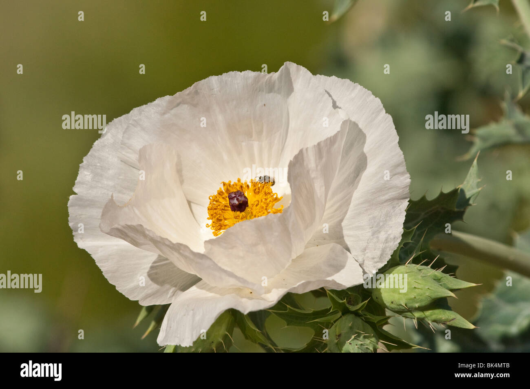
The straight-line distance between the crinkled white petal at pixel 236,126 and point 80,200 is 4.5 cm.
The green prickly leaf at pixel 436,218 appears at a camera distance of 23.5 cm.
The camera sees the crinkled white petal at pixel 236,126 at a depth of 21.4 cm.
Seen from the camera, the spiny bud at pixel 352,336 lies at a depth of 19.2 cm.
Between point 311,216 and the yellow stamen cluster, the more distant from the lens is the yellow stamen cluster.
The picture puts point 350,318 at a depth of 19.5 cm.
